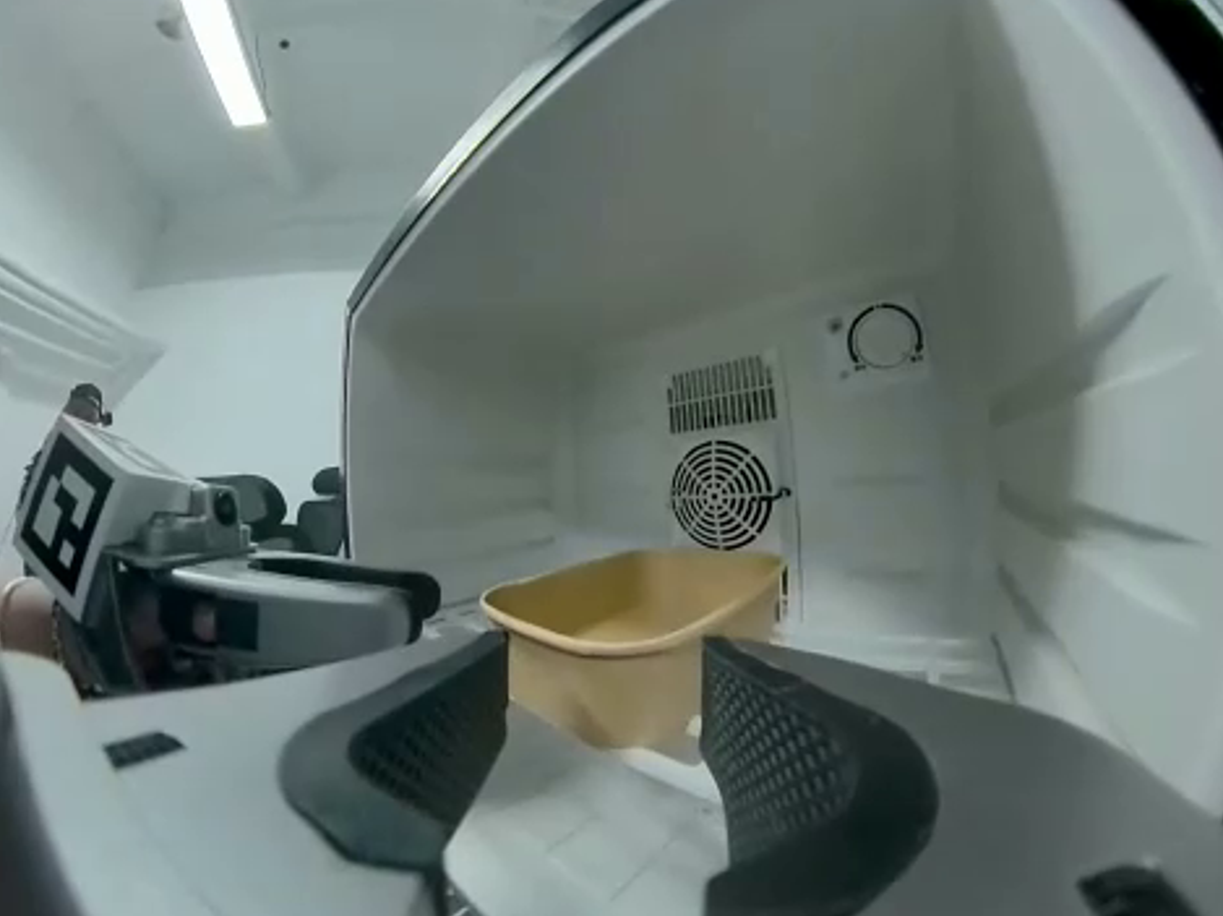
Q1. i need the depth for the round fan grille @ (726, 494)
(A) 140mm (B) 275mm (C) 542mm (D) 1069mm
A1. B

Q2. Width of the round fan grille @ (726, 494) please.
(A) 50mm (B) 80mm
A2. B

